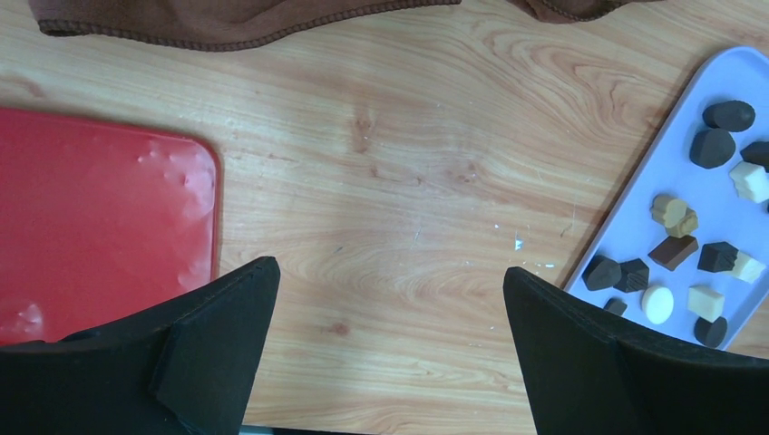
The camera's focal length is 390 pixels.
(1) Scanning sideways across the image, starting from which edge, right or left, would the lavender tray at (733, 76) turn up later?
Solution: Left.
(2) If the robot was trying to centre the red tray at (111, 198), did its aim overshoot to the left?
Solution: No.
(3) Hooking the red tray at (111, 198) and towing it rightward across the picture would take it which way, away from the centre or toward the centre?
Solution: Toward the centre.
